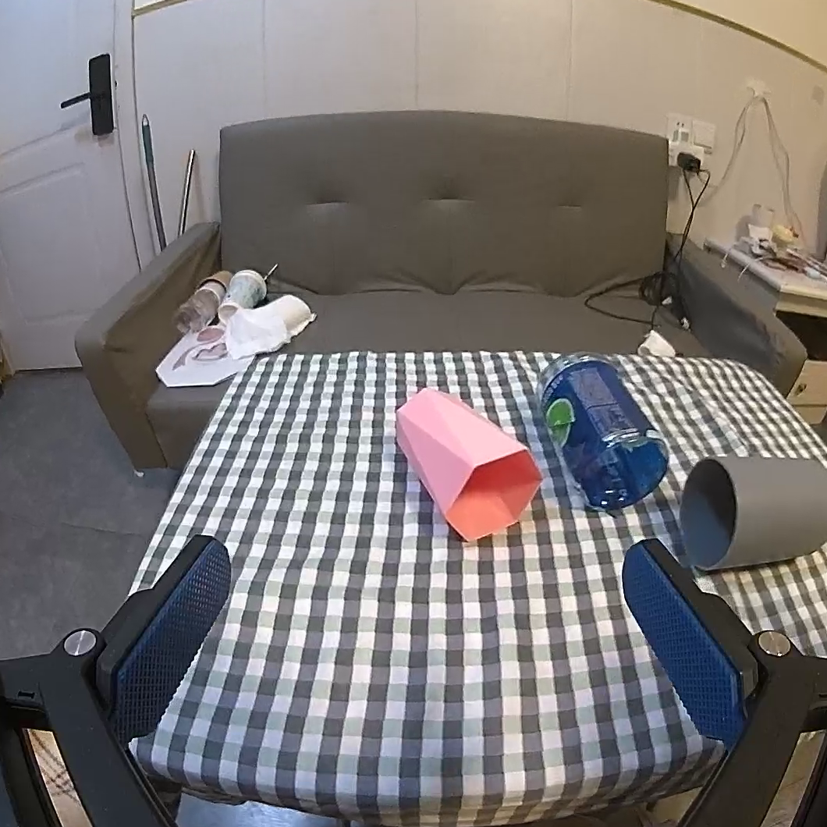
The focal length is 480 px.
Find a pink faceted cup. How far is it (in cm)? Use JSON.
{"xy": [467, 466], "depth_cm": 26.0}
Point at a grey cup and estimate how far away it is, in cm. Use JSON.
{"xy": [760, 509], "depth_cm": 22.1}
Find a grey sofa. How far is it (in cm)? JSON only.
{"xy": [444, 246], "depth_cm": 111.5}
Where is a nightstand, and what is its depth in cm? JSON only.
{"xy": [818, 308], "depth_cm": 94.2}
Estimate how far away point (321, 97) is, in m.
1.024
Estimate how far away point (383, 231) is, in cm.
110.0
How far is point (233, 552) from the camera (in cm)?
27.4
